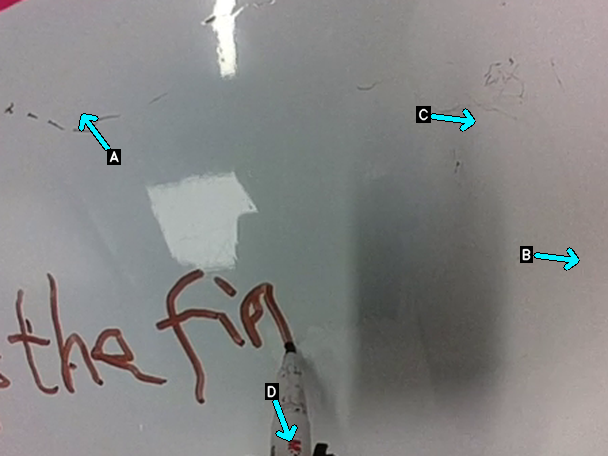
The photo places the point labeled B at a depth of 13 cm.
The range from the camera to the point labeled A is 12 cm.
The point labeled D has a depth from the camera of 9 cm.
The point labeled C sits 12 cm from the camera.
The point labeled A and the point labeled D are 10 cm apart.
